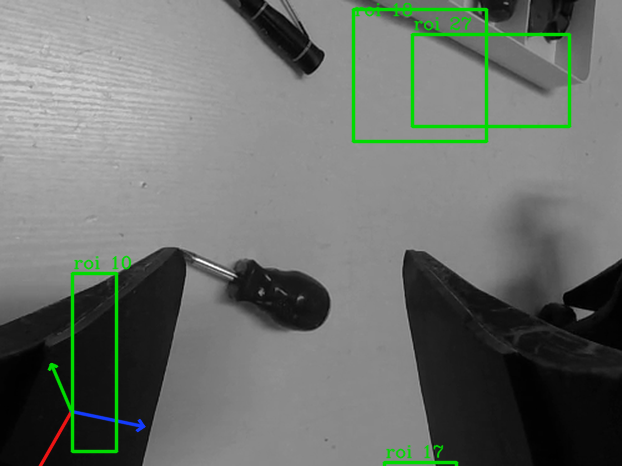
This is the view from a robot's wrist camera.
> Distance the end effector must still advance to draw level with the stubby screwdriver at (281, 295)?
5.5 cm
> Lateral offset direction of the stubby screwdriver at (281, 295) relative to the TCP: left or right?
Left
